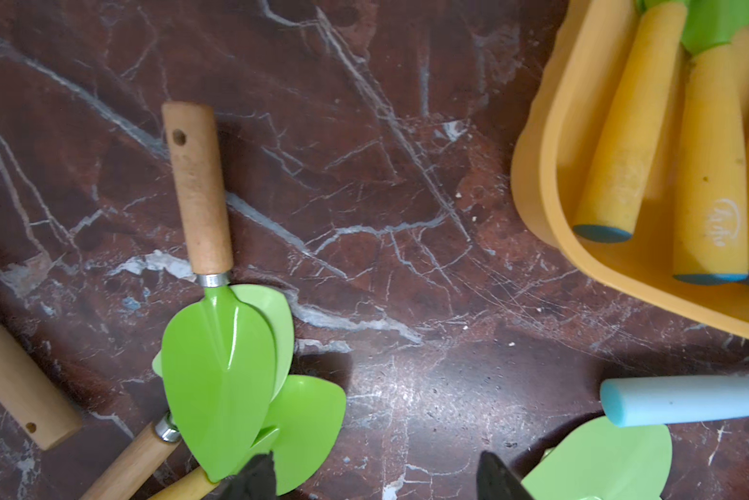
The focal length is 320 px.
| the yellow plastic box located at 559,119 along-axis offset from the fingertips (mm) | 65 |
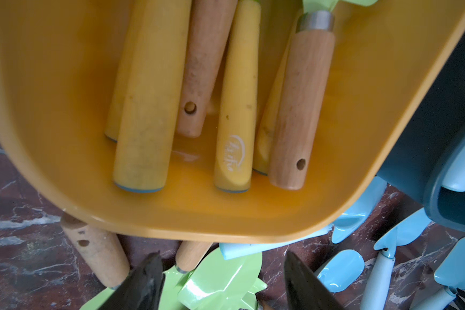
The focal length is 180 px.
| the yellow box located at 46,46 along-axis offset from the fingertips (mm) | 11 |
